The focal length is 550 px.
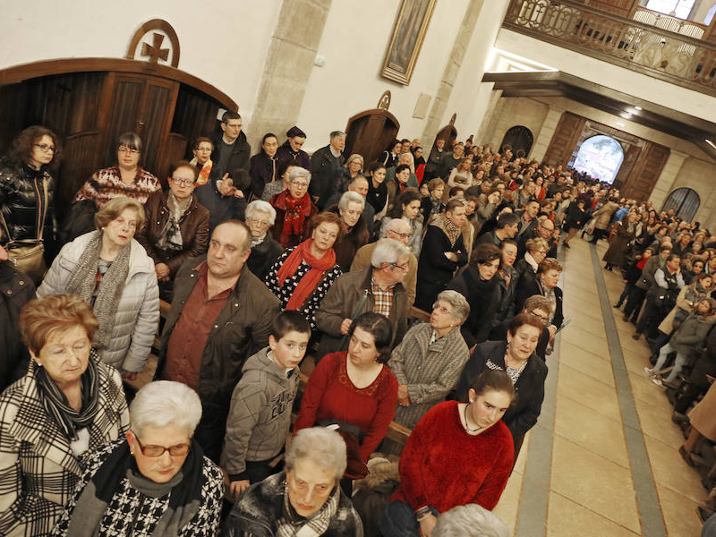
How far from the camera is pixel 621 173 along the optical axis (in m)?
27.0

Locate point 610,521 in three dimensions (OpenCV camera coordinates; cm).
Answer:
(238, 238, 513)

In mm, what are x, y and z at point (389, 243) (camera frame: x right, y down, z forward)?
(225, -174, 3890)

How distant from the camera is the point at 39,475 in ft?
7.77

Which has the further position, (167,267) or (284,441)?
(167,267)

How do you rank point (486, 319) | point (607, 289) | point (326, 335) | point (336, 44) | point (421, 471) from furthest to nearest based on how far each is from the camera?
point (607, 289), point (336, 44), point (486, 319), point (326, 335), point (421, 471)

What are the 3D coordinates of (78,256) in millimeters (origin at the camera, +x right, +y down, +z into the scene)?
(-1597, -69, 3193)

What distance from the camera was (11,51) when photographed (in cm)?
391

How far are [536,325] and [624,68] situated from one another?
16131mm

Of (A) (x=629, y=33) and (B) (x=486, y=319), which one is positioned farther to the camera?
(A) (x=629, y=33)

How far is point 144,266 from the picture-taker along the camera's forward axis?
11.0 ft

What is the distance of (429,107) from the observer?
47.5ft

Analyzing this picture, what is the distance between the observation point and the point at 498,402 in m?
2.82

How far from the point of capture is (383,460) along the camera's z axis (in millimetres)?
3528

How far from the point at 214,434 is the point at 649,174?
27.7 m

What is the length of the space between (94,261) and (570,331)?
8.72 metres

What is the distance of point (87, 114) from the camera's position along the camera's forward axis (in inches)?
196

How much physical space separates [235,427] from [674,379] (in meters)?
8.08

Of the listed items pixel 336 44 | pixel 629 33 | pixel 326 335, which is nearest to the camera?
pixel 326 335

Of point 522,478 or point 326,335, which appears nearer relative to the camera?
point 326,335

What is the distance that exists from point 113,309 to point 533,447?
458 cm

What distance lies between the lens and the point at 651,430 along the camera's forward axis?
7.15 m

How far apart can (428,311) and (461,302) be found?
6.07ft
